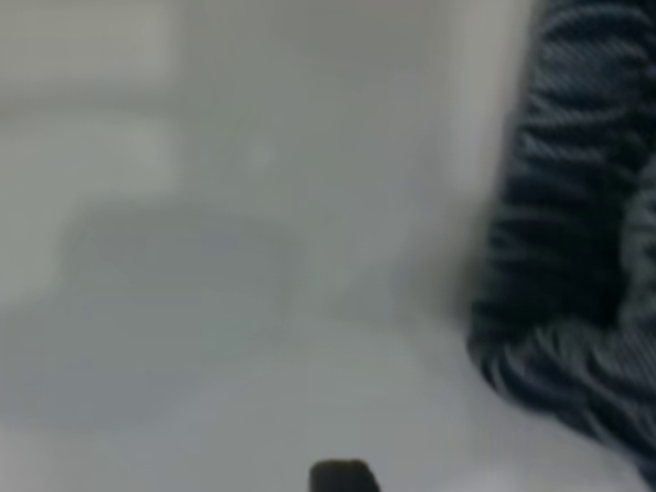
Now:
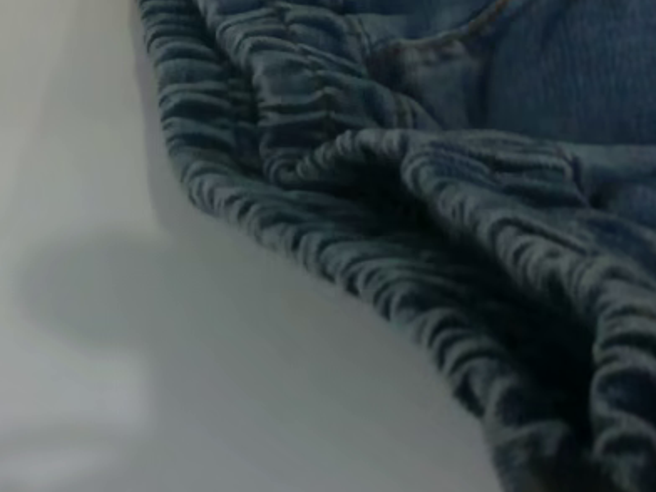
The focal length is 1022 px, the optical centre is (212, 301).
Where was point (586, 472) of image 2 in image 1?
on the gripper
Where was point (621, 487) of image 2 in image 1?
on the gripper
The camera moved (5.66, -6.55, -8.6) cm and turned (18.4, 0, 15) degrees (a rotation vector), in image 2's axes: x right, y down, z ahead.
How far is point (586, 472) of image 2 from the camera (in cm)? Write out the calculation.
Same point in image 1: it moves with the camera, so can't triangulate
Depth: about 11.8 cm
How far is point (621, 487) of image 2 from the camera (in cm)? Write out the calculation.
Same point in image 1: it moves with the camera, so can't triangulate
Depth: about 11.3 cm
